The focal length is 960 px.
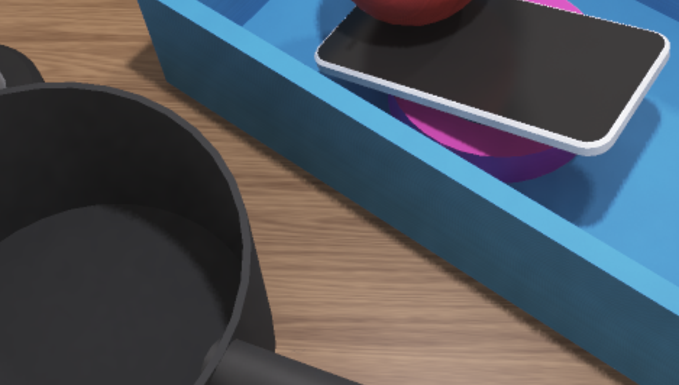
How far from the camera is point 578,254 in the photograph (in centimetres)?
36.7

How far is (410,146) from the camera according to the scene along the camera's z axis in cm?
39.7

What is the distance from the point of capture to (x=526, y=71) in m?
0.435

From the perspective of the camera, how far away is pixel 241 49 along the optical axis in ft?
1.405

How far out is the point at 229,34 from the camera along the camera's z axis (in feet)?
1.422

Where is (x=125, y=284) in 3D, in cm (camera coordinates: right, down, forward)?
(-9.9, 4.3, 45.3)

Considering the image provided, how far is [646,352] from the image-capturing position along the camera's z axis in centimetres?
38.9

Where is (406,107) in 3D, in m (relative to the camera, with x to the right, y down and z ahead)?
(0.032, -0.041, 0.465)

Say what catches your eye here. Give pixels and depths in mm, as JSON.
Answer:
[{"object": "pot", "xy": [87, 326], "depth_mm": 443}, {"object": "phone", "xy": [507, 68], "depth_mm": 439}]

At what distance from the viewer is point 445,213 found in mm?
416

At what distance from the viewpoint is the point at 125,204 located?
0.475m
